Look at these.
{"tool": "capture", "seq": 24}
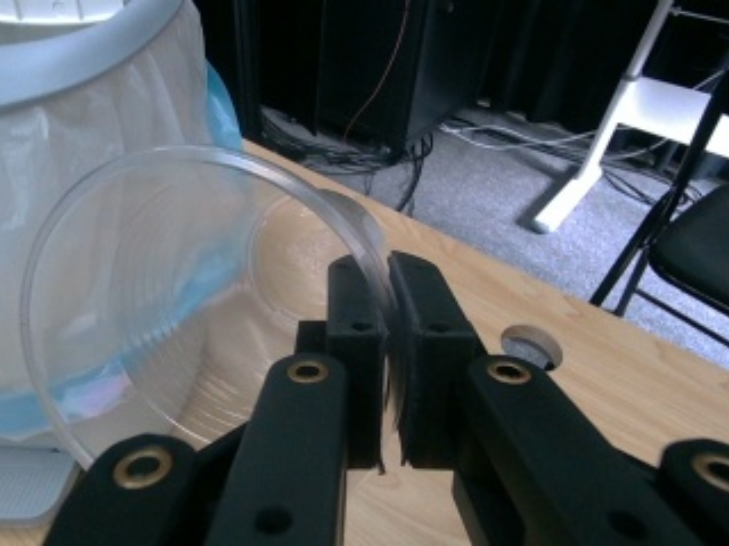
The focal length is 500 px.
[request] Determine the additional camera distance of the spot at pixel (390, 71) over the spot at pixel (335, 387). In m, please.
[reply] approx. 1.479 m
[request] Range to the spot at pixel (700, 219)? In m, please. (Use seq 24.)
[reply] approx. 0.900 m
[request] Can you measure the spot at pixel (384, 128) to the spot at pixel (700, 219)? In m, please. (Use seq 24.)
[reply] approx. 1.033 m
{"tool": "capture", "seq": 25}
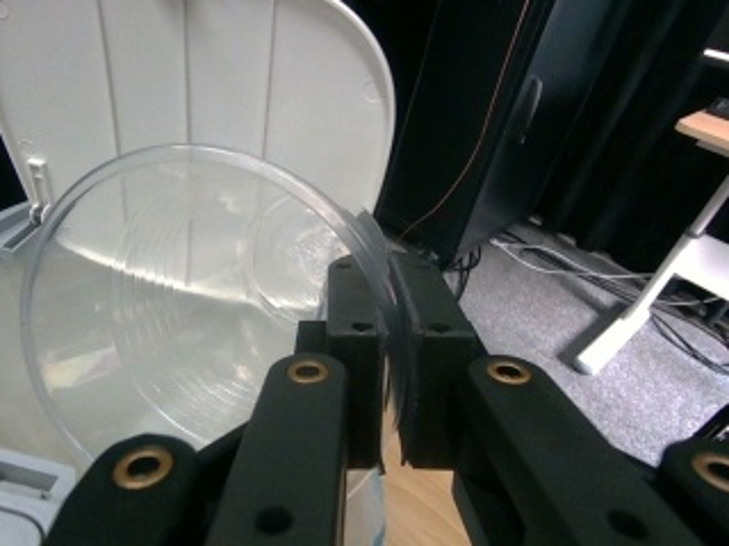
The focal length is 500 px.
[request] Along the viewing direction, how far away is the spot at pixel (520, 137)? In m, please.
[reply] approx. 1.534 m
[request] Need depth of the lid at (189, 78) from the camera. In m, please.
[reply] approx. 0.186 m
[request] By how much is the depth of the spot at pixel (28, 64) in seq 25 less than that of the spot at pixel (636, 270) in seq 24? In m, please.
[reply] 0.909 m
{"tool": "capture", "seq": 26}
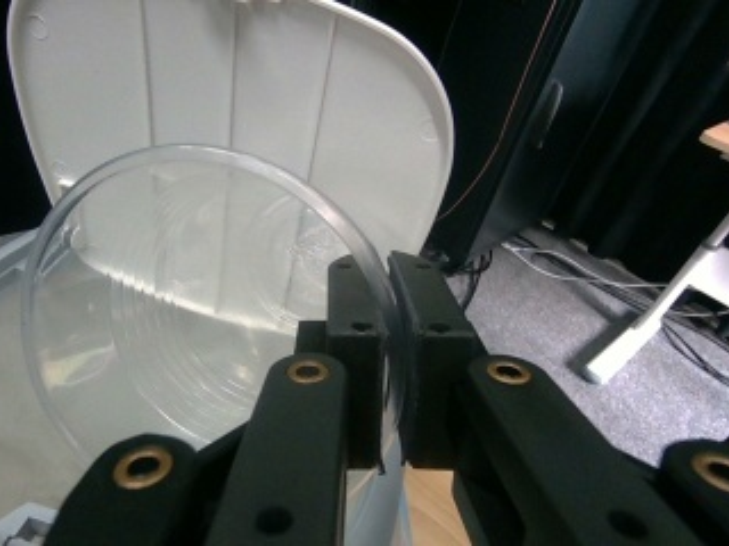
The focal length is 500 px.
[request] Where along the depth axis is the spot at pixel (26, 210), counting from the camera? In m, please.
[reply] approx. 1.187 m
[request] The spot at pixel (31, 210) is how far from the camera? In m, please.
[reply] approx. 1.194 m
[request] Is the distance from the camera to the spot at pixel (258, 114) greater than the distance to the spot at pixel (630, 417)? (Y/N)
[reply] N
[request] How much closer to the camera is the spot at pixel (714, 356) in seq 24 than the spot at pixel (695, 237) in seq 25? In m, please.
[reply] 0.308 m
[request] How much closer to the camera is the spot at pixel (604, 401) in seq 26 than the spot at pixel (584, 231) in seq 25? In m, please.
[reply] 0.651 m
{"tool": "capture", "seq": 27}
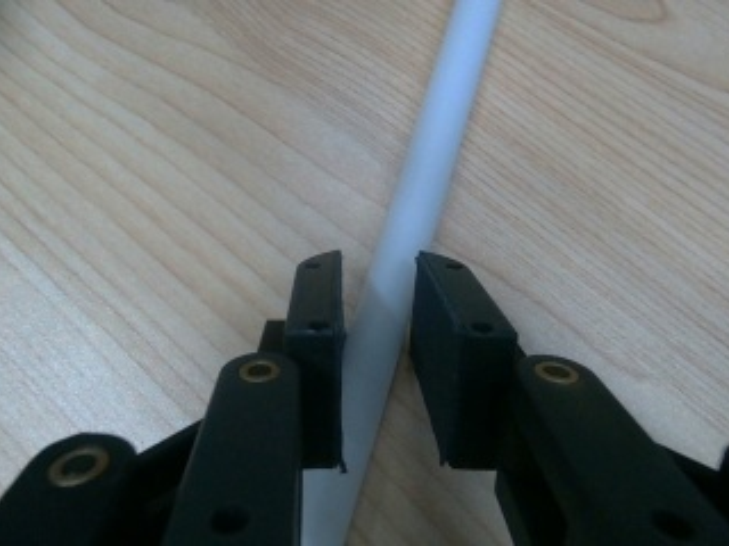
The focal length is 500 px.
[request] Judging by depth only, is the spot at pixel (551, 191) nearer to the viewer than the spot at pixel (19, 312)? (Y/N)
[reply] N
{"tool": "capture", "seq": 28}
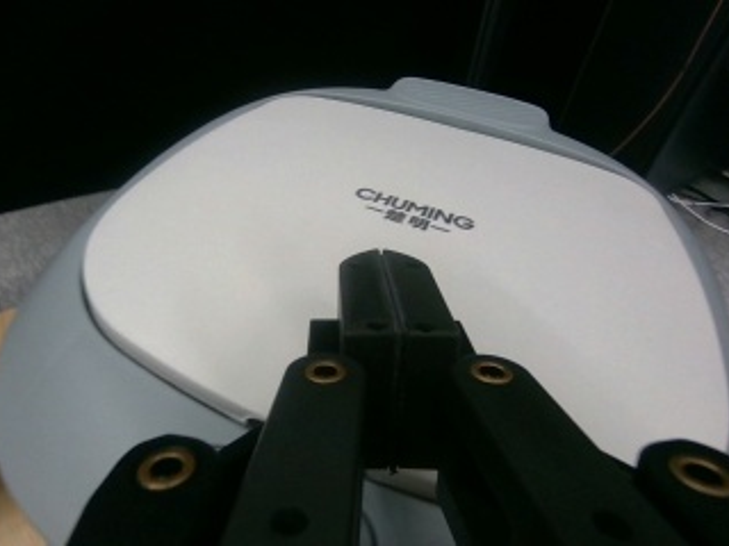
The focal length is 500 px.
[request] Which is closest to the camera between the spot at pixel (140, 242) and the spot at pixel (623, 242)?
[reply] the spot at pixel (140, 242)
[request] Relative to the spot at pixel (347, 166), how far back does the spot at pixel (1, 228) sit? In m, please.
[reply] approx. 1.096 m
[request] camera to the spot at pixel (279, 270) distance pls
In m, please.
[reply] approx. 0.133 m
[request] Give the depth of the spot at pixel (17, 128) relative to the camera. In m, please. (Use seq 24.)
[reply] approx. 0.139 m
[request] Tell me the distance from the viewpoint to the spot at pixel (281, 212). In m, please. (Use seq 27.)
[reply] approx. 0.119 m
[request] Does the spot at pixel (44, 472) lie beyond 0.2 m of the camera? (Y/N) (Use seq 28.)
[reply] N
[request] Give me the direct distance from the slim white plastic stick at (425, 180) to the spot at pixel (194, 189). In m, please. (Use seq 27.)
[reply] approx. 0.055 m
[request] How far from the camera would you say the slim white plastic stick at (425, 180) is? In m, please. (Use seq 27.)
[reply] approx. 0.108 m
